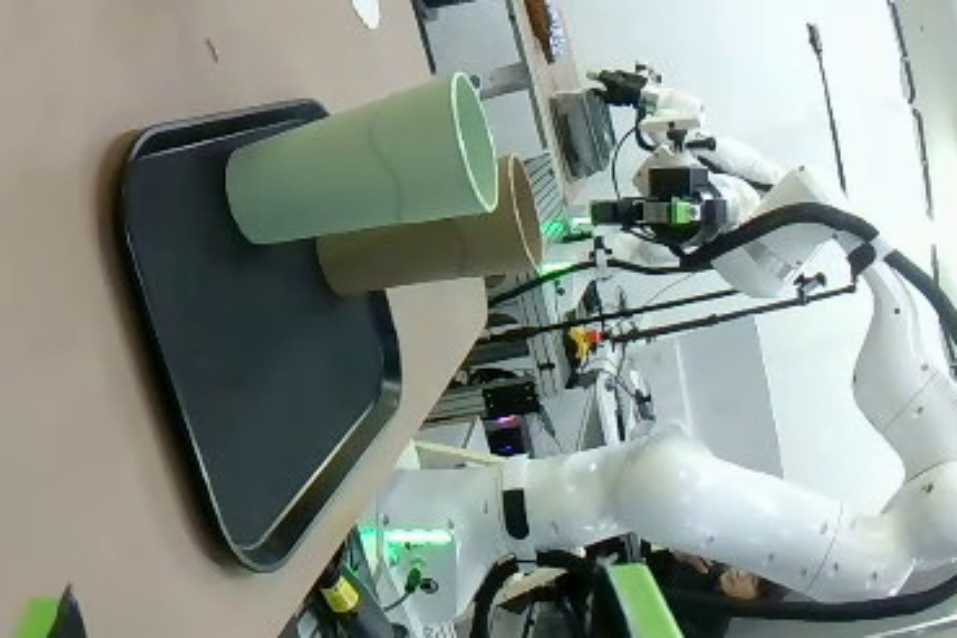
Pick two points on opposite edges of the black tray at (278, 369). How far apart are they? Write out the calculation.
Physical span ~ 26.2 cm
Opposite edges: (201, 120), (325, 502)
Span in the image = sqrt((325 - 201)**2 + (502 - 120)**2) = 402 px
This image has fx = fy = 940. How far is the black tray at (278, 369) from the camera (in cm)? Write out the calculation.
Distance from the camera = focal length * physical span / span in the image = 940 * 26.2 / 402 = 61.3 cm
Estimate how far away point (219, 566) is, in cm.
50.0
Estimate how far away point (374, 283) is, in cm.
70.0
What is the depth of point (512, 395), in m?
2.749
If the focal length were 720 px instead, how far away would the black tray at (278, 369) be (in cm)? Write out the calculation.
Distance from the camera = focal length * physical span / span in the image = 720 * 26.2 / 402 = 46.9 cm
